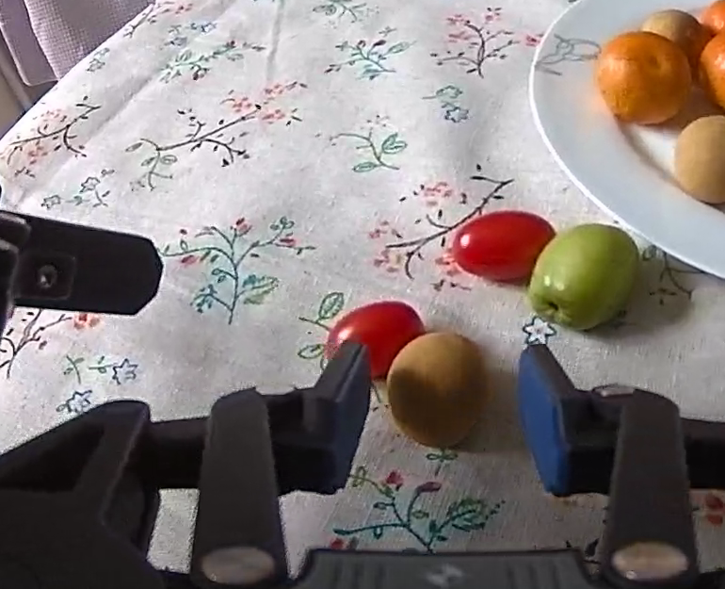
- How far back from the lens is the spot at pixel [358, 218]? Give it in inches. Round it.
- 9 inches.
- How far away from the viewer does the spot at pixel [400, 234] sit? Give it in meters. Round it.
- 0.23 meters.
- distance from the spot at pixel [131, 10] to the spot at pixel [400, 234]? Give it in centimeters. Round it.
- 51 centimeters.
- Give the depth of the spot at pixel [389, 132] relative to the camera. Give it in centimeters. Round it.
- 27 centimeters.
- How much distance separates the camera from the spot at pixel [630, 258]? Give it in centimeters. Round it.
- 18 centimeters.
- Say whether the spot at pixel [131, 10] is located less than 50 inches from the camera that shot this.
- Yes.
